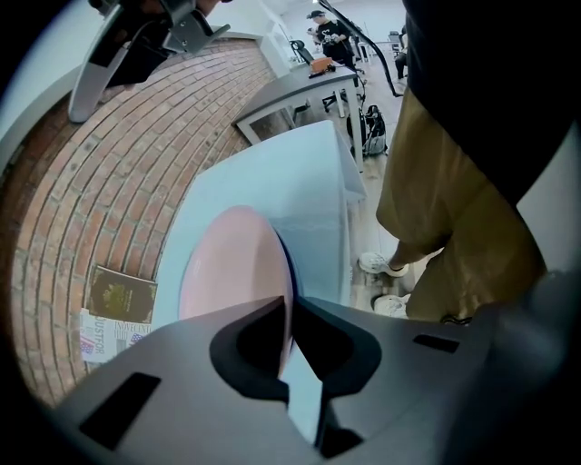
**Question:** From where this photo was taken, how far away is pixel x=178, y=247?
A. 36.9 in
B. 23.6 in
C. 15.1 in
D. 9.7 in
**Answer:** C.

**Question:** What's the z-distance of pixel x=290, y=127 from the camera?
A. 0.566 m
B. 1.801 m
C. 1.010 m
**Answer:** B.

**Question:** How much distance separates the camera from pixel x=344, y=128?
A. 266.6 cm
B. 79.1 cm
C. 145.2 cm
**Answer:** C.

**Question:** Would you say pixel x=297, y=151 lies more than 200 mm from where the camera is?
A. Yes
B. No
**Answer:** A.

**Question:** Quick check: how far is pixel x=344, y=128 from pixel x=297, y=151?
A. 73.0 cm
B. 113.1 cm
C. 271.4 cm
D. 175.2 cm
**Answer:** D.

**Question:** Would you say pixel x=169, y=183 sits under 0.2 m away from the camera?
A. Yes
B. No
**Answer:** B.

